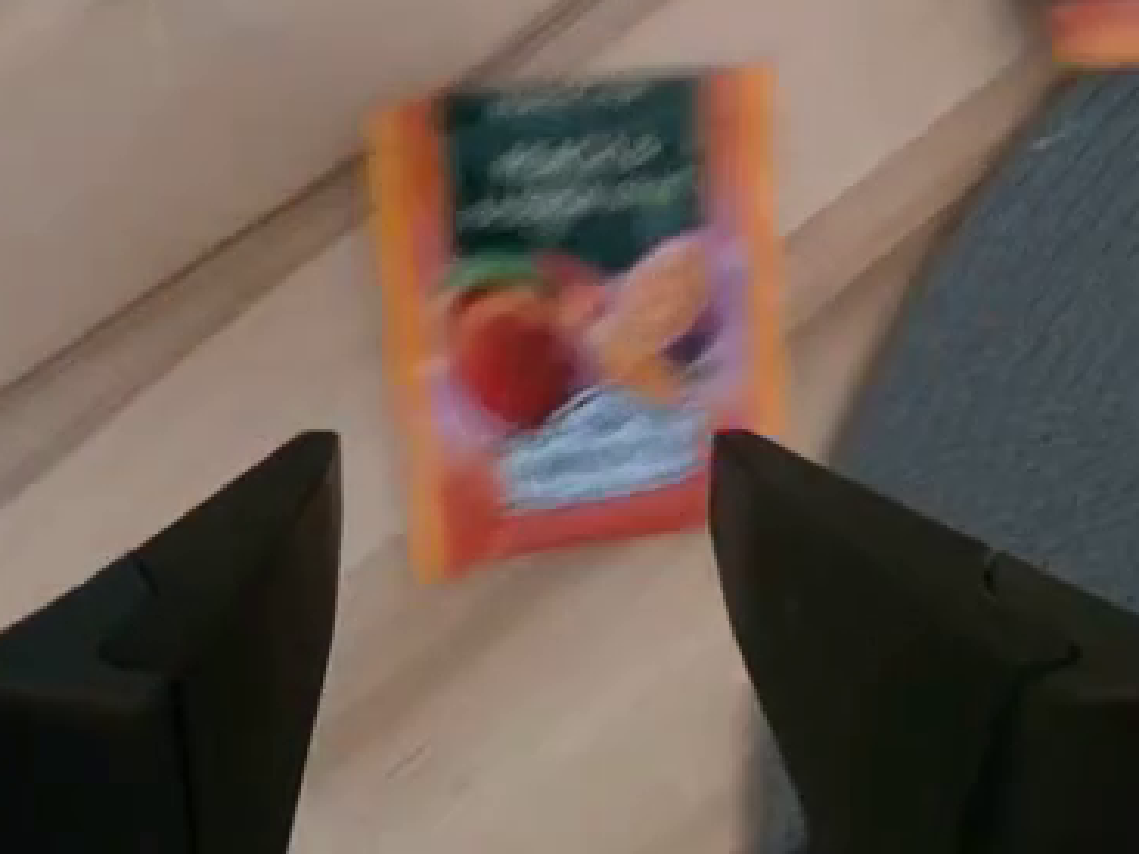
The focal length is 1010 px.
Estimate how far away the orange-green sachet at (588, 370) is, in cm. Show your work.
True span ≈ 7.3 cm
Opposite edges: (566, 85), (601, 538)
Span in pixels = √((601 - 566)² + (538 - 85)²) = 454 px
Distance = focal length × true span / span in pixels = 1010 × 7.3 / 454 = 16.2 cm
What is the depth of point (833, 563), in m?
0.078
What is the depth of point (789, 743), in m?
0.088
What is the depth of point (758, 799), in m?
0.184
